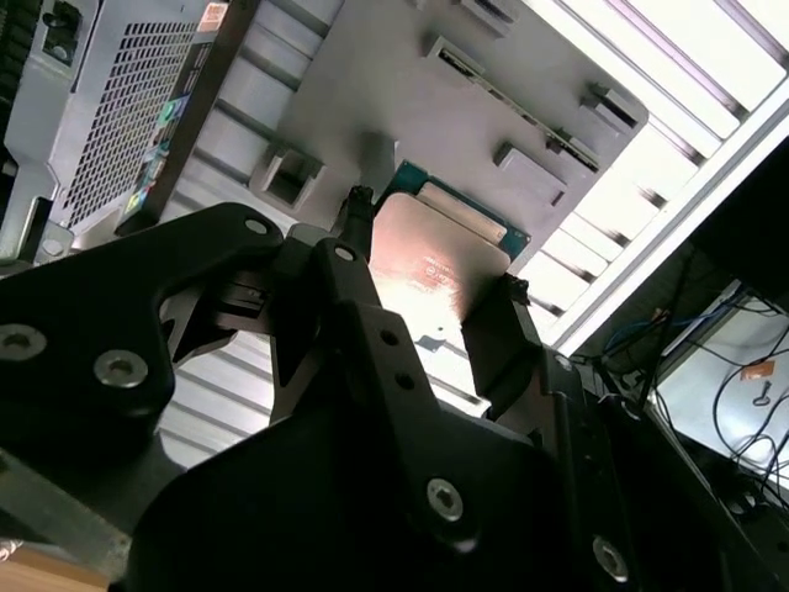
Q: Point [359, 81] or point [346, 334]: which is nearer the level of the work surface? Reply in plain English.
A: Point [359, 81] is lower.
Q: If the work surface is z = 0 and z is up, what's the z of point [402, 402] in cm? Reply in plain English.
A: It's 30.4 cm up.
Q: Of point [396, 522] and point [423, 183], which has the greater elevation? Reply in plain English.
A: It's point [396, 522].
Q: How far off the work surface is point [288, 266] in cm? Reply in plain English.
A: It's 26.4 cm up.
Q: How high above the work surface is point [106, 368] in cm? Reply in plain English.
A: Its height is 30.8 cm.
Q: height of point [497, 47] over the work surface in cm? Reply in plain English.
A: Its height is 0.0 cm.
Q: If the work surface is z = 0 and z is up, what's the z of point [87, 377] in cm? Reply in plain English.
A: It's 31.0 cm up.
